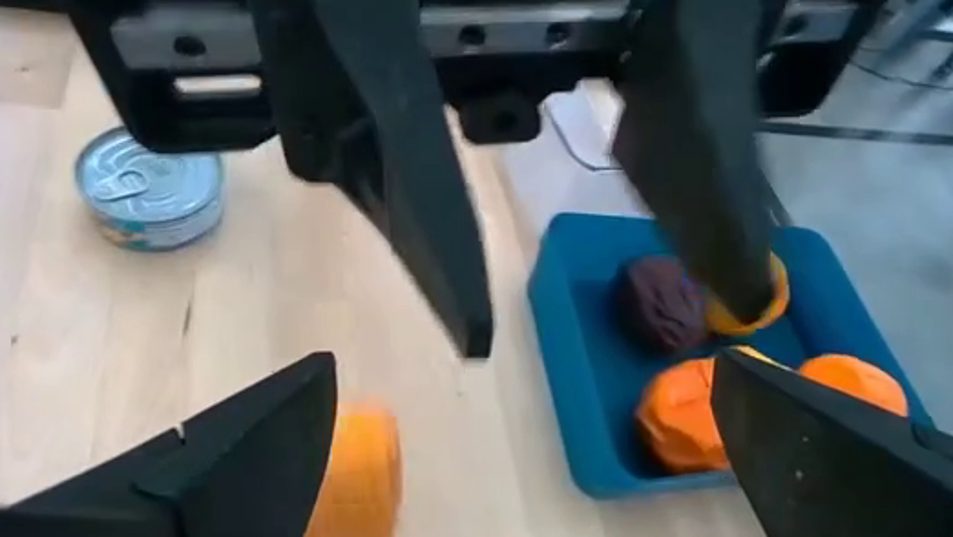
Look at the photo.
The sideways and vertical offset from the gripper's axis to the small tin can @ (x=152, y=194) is 21.2 cm left and 2.6 cm down.
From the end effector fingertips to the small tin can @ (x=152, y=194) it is 34.2 cm.
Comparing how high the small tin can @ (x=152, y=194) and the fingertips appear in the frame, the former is higher.
